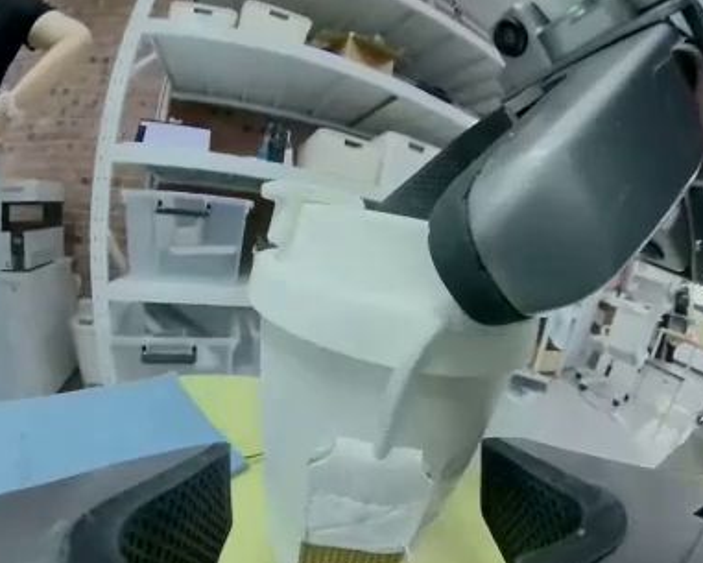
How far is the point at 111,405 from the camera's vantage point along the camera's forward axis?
0.654ft

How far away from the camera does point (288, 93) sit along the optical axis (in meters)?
1.144

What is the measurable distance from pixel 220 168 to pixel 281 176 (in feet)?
0.635

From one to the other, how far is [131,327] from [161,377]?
99.9 centimetres

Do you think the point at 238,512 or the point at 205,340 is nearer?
the point at 238,512

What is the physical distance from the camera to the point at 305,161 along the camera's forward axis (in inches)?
42.06

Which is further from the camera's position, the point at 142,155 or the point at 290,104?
the point at 290,104

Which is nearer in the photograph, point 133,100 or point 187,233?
point 187,233

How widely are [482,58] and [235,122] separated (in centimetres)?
129.0

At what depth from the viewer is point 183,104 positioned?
3.856 feet

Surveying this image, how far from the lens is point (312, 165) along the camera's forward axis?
0.981 m

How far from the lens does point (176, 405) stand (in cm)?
23.8

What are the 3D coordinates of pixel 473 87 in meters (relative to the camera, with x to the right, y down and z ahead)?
(0.729, -1.196, 1.465)

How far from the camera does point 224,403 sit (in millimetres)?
273

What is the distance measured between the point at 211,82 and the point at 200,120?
0.254 meters

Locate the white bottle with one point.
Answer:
(340,394)

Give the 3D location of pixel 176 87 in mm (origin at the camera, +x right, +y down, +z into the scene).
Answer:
(-826, -938, 1080)

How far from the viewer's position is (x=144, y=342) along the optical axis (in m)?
0.719
